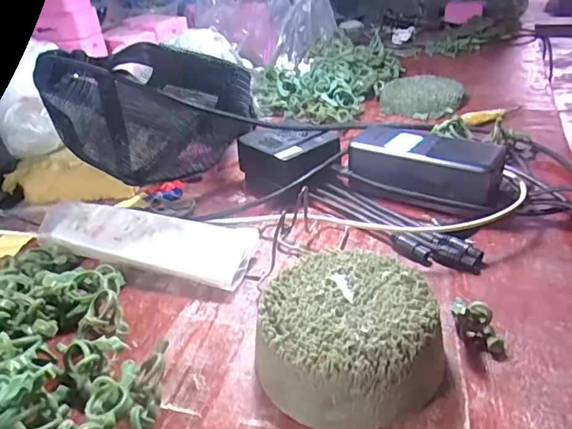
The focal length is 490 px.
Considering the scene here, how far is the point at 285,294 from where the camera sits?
288 millimetres

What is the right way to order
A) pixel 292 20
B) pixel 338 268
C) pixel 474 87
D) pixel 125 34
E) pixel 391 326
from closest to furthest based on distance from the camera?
pixel 391 326, pixel 338 268, pixel 125 34, pixel 474 87, pixel 292 20

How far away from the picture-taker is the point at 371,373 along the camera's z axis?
24.1 centimetres

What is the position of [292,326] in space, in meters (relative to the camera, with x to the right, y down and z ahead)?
(0.004, 0.061, 0.267)

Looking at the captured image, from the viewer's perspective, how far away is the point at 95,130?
0.426 m

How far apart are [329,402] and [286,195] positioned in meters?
0.236

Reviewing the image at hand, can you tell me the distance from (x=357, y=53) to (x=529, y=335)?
51.7 centimetres

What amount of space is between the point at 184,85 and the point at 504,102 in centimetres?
44.3

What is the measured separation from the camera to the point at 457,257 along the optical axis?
1.193ft

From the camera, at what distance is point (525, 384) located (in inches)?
10.66

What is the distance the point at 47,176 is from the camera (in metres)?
0.481

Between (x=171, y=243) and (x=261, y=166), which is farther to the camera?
(x=261, y=166)

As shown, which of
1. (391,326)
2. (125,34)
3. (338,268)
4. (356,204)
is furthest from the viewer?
(125,34)

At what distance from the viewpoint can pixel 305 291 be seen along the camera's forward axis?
285 millimetres

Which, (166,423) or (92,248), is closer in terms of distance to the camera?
(166,423)

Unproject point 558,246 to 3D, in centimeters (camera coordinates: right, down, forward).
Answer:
(20.8, 2.5, 37.1)

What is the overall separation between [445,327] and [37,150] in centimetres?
41.5

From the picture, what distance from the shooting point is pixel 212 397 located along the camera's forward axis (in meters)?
0.282

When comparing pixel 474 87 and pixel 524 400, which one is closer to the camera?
pixel 524 400

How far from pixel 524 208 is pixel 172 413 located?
0.309 metres

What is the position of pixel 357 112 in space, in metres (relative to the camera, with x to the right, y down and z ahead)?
(0.092, -0.131, 0.624)

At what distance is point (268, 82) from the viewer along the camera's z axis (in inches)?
26.83

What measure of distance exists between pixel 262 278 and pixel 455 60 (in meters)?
0.614
